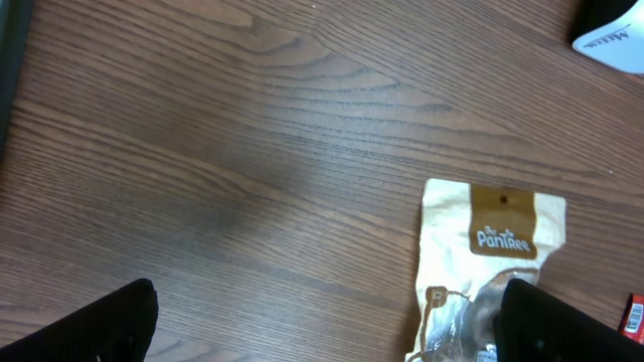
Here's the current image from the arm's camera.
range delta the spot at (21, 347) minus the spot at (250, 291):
-9.2 inches
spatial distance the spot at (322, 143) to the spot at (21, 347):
9.3 inches
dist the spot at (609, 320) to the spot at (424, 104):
13.2 inches
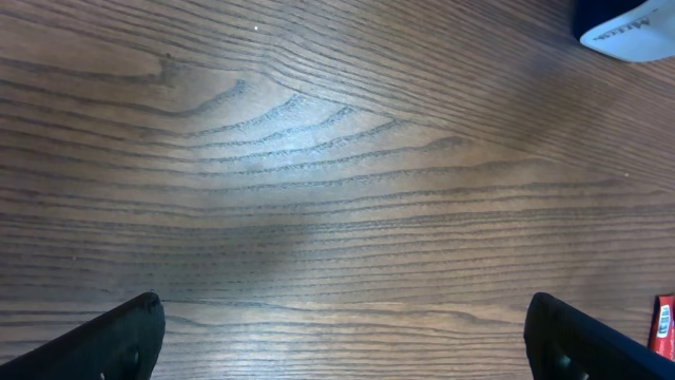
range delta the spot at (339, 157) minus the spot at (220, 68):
1.2 inches
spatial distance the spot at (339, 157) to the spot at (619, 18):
8.3 inches
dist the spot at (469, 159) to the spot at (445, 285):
3.6 inches
